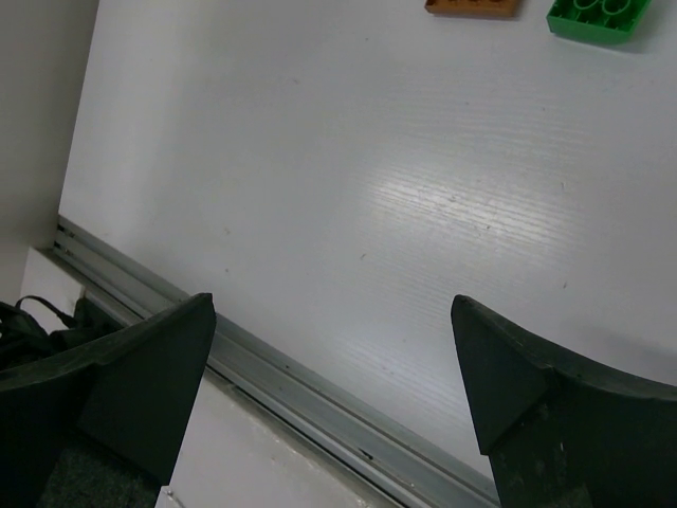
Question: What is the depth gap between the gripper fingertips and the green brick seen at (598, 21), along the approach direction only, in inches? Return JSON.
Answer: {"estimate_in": 7}

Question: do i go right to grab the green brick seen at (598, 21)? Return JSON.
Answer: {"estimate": true}

